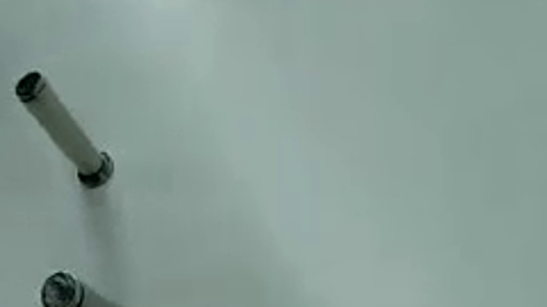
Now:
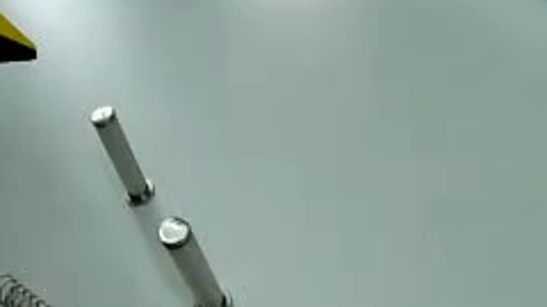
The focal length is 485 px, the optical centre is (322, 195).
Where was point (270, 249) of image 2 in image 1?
[236, 279]
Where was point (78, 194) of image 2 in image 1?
[33, 160]
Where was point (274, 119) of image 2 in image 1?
[282, 83]
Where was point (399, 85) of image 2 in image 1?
[460, 53]
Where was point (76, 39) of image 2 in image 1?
out of view
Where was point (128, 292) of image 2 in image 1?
hidden
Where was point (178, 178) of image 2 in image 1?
[145, 154]
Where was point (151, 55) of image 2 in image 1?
out of view
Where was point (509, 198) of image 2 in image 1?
out of view
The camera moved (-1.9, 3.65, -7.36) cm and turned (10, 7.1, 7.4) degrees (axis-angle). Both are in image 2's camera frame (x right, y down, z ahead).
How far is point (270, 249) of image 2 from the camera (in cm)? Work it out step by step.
Match in image 1: (236, 279)
Lens distortion: small
Corrected for the turn = (236, 279) rotated by (-10, -7.1, -7.4) degrees = (185, 389)
Shift in y = 389 − 249 = 140 px
Pixels from centre = 389 − 195 = 194 px
Depth = (focal length × move down − pixels from centre × move ahead) / shift = (485 × 3.65 − 194 × (-7.36)) / 140 = (1770.25 − (-1427.84)) / 140 = 3198.09 / 140 = 22.8 cm
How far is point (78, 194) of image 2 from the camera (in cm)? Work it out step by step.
Match in image 1: (33, 160)
Lens distortion: too large to triangulate
Estimated depth ≈ 25.3 cm
